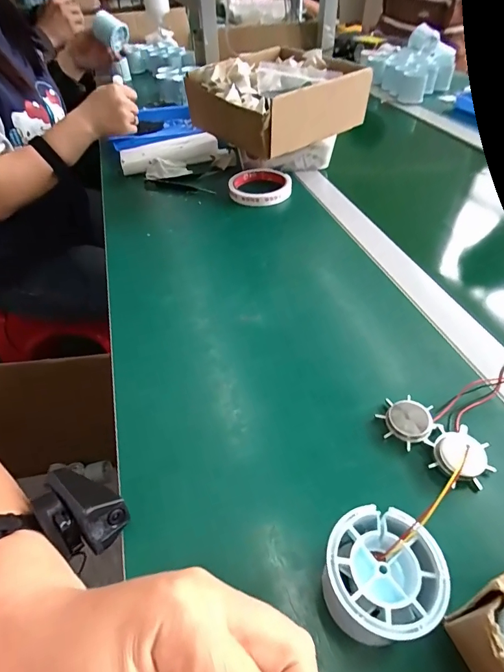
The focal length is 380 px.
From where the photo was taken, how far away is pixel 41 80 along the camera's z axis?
69.8cm

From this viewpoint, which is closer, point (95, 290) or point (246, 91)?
point (246, 91)

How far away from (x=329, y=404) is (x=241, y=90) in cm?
44.7

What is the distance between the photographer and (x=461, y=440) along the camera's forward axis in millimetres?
269

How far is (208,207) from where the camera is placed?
0.55 metres

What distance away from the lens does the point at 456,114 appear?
33.60 inches

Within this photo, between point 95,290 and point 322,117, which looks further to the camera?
point 95,290

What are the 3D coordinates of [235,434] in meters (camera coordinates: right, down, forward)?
(-0.013, 0.075, 0.290)

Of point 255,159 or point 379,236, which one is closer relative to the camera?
point 255,159

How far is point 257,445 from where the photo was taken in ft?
0.94

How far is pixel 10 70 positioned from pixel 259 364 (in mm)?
610

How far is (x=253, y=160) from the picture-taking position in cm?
59.6

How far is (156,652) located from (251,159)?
603 millimetres

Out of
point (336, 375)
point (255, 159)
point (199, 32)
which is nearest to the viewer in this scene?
point (336, 375)

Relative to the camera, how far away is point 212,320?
38.6 cm

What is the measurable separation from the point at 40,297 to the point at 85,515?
70.4 cm

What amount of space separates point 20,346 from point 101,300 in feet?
0.86

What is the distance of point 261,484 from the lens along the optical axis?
0.27m

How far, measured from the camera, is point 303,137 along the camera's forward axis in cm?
51.0

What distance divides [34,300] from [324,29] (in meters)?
1.07

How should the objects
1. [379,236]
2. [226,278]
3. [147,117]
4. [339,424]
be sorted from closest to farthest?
[339,424]
[226,278]
[379,236]
[147,117]

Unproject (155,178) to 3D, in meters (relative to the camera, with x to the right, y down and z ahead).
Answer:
(-0.157, -0.256, 0.623)

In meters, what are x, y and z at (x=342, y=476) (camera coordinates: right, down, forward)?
(0.066, 0.103, 0.278)
